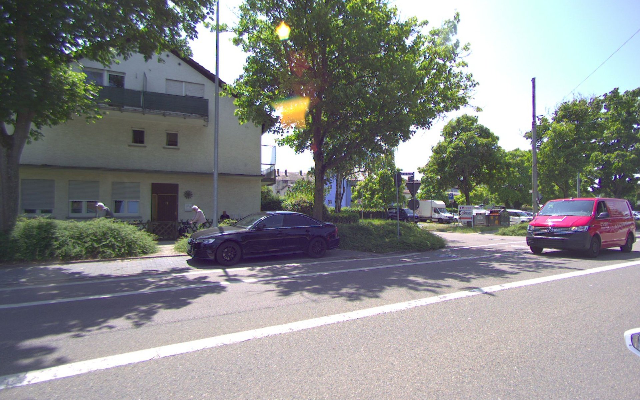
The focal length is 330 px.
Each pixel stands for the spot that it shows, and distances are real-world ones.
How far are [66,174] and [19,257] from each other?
8822 mm

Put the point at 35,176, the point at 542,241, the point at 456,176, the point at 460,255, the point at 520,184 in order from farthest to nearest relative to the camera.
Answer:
1. the point at 520,184
2. the point at 456,176
3. the point at 35,176
4. the point at 542,241
5. the point at 460,255

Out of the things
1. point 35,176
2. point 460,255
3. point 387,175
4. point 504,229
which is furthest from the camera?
point 387,175

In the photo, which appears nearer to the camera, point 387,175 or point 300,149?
point 300,149

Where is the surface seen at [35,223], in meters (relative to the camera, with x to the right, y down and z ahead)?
(-8.21, 0.58, 9.38)

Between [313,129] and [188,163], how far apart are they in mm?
7984

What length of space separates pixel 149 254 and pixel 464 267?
8.90m

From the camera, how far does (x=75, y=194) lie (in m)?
16.1

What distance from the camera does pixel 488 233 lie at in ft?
70.3

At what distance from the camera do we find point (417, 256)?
1057 cm

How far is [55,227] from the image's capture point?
372 inches

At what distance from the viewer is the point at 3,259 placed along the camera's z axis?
843 cm

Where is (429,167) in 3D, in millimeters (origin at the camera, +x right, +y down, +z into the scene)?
(9392, -2980, 28885)

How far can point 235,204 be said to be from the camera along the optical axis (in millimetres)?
18926

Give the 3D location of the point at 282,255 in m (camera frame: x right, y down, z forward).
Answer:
(-1.27, 1.63, 10.55)

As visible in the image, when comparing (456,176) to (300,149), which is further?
(456,176)

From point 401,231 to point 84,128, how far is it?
632 inches

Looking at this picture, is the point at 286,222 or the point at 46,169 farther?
the point at 46,169

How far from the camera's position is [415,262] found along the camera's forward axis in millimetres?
9100

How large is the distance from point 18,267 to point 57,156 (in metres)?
10.2

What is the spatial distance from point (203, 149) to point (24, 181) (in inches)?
318

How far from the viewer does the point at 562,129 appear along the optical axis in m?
23.2

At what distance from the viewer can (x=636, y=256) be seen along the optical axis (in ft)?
33.3
